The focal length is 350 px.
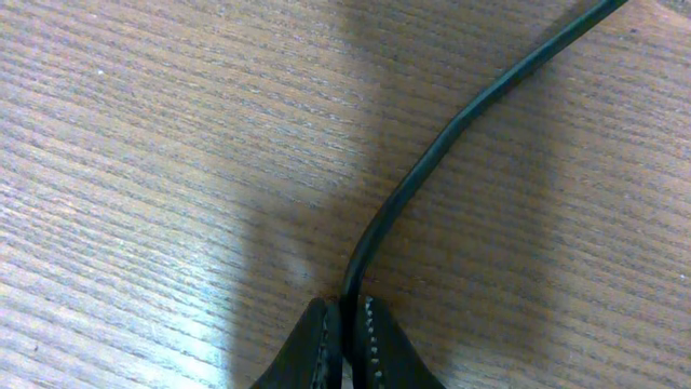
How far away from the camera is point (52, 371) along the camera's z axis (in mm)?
101

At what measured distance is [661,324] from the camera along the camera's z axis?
95 millimetres

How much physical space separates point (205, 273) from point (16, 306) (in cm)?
5.7

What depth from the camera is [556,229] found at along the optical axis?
96 millimetres

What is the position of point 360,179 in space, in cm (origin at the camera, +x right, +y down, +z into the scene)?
(0.3, -0.4, 9.8)

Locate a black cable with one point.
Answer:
(433, 151)

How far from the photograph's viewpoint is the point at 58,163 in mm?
101

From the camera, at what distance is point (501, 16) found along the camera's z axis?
97 millimetres

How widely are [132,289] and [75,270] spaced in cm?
1.8

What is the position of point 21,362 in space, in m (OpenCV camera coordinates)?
(-0.095, 0.049, 0.101)

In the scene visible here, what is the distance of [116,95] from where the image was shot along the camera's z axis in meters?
0.101

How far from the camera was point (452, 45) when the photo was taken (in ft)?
0.320

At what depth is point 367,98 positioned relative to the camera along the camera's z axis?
0.322ft

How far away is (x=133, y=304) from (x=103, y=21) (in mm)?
82

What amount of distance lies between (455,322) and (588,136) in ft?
0.208
